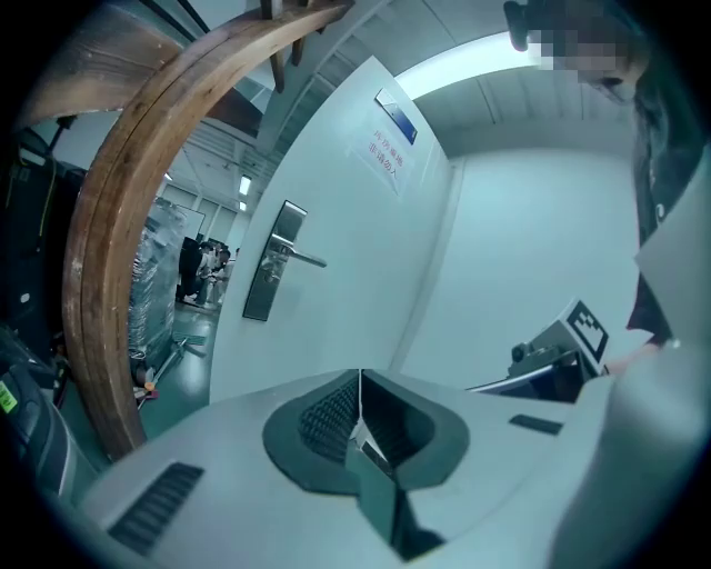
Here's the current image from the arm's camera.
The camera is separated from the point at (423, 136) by 704 mm.
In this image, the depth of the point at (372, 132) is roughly 515 mm.
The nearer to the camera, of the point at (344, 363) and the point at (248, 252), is the point at (248, 252).
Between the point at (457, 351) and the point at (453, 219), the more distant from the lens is the point at (453, 219).
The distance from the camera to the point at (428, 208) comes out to 843 mm.
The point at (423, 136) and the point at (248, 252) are 1027 mm apart.
